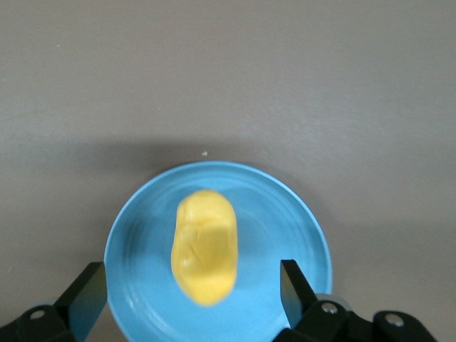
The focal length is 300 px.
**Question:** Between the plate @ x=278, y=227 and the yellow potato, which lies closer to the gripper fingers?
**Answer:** the yellow potato

